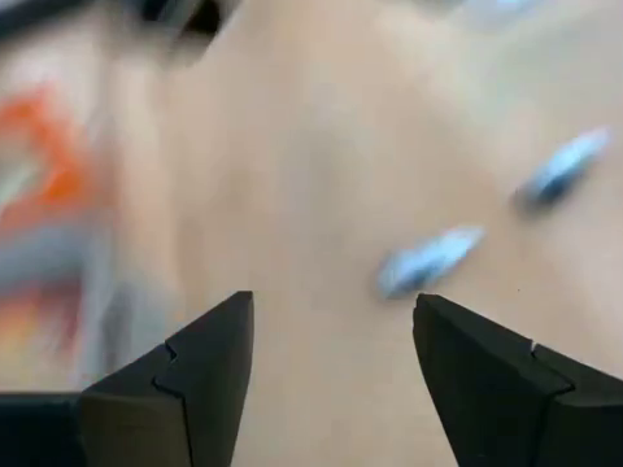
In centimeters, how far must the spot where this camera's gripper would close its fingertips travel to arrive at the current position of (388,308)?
11.3

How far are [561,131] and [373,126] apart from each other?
0.108 meters

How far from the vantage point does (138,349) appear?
0.583 ft

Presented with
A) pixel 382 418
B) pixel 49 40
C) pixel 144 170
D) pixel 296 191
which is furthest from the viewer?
pixel 49 40

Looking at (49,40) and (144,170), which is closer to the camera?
(144,170)

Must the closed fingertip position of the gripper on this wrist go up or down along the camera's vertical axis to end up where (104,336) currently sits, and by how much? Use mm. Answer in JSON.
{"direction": "down", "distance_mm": 20}

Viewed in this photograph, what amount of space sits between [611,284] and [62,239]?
0.265 m

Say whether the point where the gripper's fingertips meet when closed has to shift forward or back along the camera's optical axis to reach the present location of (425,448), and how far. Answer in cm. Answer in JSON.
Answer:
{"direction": "forward", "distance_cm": 7.2}

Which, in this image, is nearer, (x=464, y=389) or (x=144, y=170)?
(x=464, y=389)

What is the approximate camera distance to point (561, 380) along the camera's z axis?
0.063 meters

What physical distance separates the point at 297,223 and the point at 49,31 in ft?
1.355

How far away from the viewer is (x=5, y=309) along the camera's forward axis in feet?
0.670

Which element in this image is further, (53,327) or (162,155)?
(162,155)

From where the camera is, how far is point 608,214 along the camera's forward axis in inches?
8.42

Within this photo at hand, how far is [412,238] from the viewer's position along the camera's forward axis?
0.759ft

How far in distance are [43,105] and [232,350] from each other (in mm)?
317

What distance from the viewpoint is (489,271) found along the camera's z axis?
0.213 meters

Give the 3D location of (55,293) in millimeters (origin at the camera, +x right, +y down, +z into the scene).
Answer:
(-130, 31, 204)

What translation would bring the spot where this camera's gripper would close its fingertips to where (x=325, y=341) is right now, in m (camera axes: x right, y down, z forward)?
(0.002, 0.036, 0.105)

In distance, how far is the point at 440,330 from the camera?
0.296 ft

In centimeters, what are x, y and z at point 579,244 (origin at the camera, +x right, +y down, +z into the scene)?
(13.1, 0.5, 21.0)

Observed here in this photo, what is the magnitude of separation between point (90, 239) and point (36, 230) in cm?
2.7

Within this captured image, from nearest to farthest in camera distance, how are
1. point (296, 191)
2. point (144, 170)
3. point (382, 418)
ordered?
point (382, 418) → point (296, 191) → point (144, 170)

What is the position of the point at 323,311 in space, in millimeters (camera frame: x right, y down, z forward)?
(6, 41, 222)

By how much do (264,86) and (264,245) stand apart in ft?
0.463

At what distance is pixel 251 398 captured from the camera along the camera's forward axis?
8.18 inches

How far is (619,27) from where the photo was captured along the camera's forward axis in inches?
10.66
